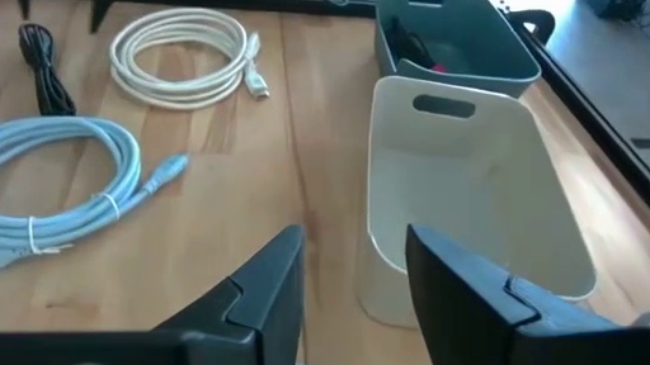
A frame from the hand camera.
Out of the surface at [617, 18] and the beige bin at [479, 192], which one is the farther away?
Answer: The surface at [617, 18] sits farther back.
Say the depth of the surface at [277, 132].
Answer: Its depth is about 0.410 m.
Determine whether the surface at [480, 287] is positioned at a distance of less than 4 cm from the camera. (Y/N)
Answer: N.
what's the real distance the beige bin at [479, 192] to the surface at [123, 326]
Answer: approx 0.314 m
